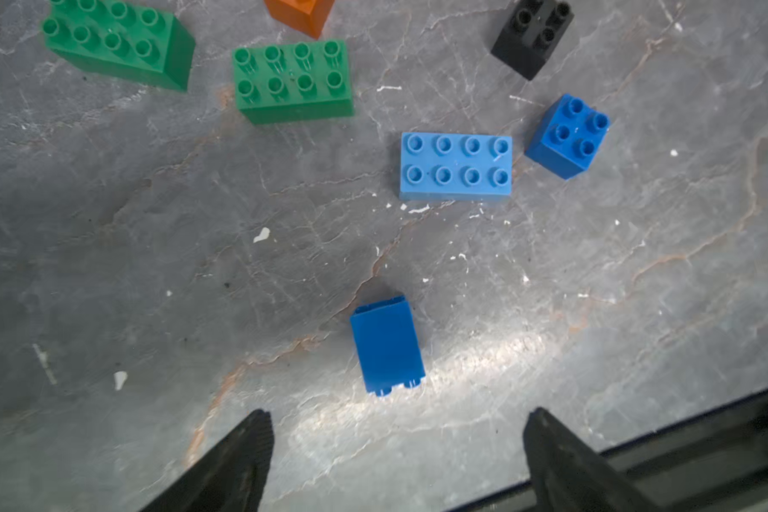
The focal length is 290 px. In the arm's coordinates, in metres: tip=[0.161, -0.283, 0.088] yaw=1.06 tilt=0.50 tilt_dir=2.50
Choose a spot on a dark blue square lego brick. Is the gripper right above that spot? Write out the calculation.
Dark blue square lego brick: pixel (386, 340)
Where the gripper would land: (388, 366)
Error right in the image ≈ -0.002 m
Error up in the image ≈ 0.013 m
Image right, in the arm's axes = (cos(yaw), sin(yaw)) = (cos(1.06), sin(1.06)) = (0.489, 0.872)
Image up, in the arm's axes = (-sin(yaw), cos(yaw)) = (-0.872, 0.489)
Move = error right * image right + error up * image up = -0.002 * (0.489, 0.872) + 0.013 * (-0.872, 0.489) = (-0.012, 0.005) m
New position = tip + move = (0.161, -0.283) + (-0.012, 0.005) = (0.149, -0.278) m
Length of the move = sqrt((-0.012)^2 + 0.005^2) = 0.013 m
Lined up (within 0.02 m)? 0.013 < 0.02, so yes
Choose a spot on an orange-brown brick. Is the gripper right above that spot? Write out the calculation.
Orange-brown brick: pixel (301, 16)
Where the gripper would land: (388, 366)
Error right in the image ≈ -0.050 m
Error up in the image ≈ 0.183 m
Image right, in the arm's axes = (cos(yaw), sin(yaw)) = (cos(1.06), sin(1.06)) = (0.489, 0.872)
Image up, in the arm's axes = (-sin(yaw), cos(yaw)) = (-0.872, 0.489)
Move = error right * image right + error up * image up = -0.050 * (0.489, 0.872) + 0.183 * (-0.872, 0.489) = (-0.184, 0.046) m
New position = tip + move = (0.161, -0.283) + (-0.184, 0.046) = (-0.023, -0.237) m
Length of the move = sqrt((-0.184)^2 + 0.046^2) = 0.190 m
Lined up (within 0.02 m)? 0.190 >= 0.02, so no
